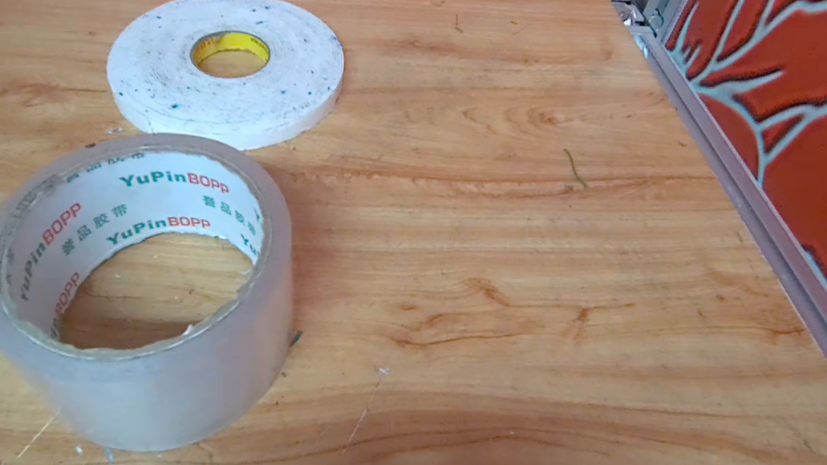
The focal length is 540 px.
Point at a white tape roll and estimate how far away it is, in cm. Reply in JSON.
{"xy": [154, 397], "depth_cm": 15.7}
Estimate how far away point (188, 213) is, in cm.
21.9
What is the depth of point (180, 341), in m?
0.15
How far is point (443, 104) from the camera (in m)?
0.31
